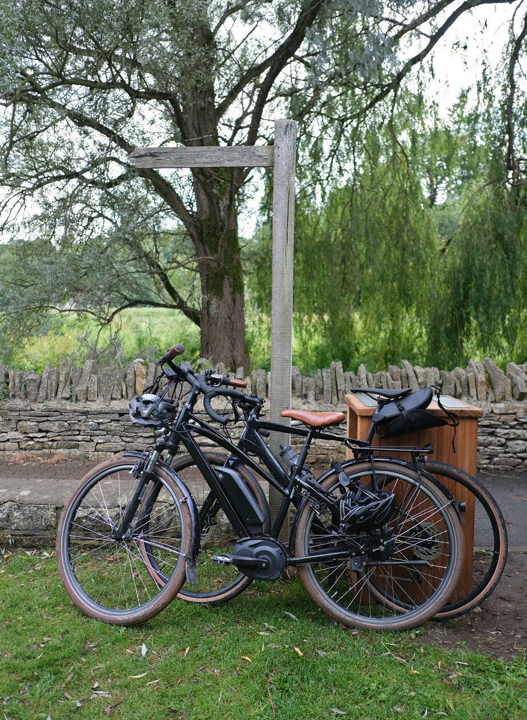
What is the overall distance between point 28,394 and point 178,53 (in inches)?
170

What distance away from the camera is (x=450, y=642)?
2.76 metres

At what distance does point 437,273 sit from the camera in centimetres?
750

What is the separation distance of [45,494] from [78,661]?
56.6 inches

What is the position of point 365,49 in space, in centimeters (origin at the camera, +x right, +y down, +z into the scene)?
(117, -357, 648)

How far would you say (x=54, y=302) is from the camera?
23.7 feet

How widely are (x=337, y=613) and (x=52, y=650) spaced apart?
4.53 ft

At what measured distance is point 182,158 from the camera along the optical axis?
11.6ft

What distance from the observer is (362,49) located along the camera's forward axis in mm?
6914

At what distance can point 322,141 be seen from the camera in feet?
24.9

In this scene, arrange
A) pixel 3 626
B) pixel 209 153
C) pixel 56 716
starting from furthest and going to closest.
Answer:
pixel 209 153 → pixel 3 626 → pixel 56 716

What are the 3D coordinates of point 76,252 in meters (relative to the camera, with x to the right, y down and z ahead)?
(-2.51, -1.44, 7.52)

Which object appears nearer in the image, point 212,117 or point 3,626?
point 3,626

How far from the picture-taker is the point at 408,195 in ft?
24.6

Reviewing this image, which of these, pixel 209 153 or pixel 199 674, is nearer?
pixel 199 674

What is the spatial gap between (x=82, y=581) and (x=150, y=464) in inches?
38.4

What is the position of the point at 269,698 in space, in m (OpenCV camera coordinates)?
(0.03, 1.44, 2.39)

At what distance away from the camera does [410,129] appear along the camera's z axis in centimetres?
746

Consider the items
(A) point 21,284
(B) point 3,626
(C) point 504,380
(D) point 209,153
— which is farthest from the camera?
(A) point 21,284

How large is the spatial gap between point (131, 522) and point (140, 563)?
0.61 m

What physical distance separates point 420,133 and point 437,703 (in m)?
6.93

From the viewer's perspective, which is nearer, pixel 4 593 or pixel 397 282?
pixel 4 593

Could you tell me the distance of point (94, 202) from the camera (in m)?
7.30
